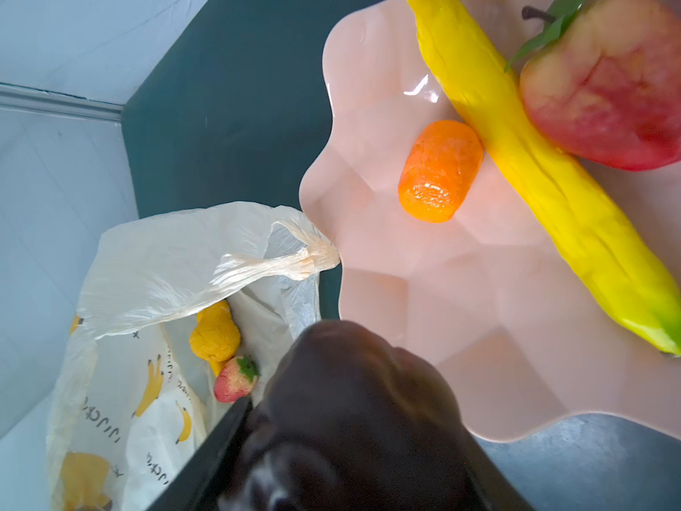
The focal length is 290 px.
depth at pixel (270, 455) (millimetres): 57
estimated 3D distance, pixel (436, 237) to pixel (101, 206) (millimetres): 733
nearest to cam (pixel (436, 237)|pixel (101, 206)): pixel (436, 237)
pixel (82, 195) depth estimate (millimetres): 597
pixel (369, 161) camera range (millimetres): 219
estimated depth of pixel (554, 440) (millimetres): 200
pixel (167, 298) distance from viewpoint (millimetres): 207
